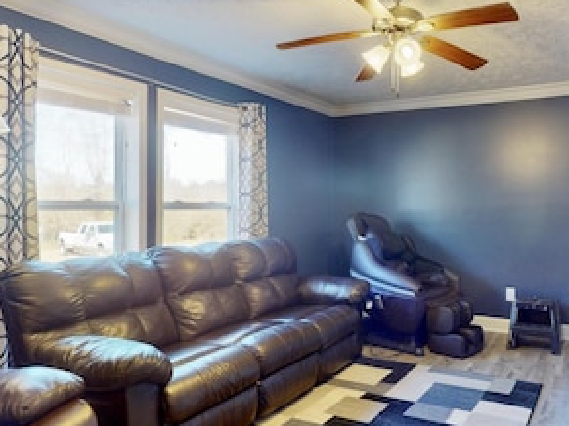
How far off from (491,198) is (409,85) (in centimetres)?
139

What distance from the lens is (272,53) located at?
3601 mm

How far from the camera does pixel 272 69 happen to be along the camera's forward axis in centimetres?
402

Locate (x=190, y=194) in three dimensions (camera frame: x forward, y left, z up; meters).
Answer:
(4.10, 0.71, 0.16)

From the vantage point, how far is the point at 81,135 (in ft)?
11.1

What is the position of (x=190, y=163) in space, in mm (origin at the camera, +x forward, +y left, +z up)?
(4098, 707, 415)

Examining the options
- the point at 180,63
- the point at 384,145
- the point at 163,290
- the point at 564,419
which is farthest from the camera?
the point at 384,145

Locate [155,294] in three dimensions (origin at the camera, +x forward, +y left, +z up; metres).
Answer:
(3.08, 0.72, -0.48)

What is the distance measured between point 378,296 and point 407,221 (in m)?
1.17

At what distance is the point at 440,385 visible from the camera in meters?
3.13

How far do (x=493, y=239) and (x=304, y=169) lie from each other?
6.86 feet

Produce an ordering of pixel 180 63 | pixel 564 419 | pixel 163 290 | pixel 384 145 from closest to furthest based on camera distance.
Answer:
pixel 564 419, pixel 163 290, pixel 180 63, pixel 384 145

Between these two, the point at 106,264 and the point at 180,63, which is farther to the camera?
the point at 180,63

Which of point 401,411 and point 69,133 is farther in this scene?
point 69,133

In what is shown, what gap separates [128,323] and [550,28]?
10.1ft

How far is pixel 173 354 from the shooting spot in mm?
2702

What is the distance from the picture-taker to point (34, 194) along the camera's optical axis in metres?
2.87

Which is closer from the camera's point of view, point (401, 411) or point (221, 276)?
point (401, 411)

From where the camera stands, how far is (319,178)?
525cm

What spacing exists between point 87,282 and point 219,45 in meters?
1.82

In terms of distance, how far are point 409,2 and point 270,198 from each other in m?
2.44

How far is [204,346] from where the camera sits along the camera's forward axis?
9.22ft

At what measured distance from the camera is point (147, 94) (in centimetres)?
361
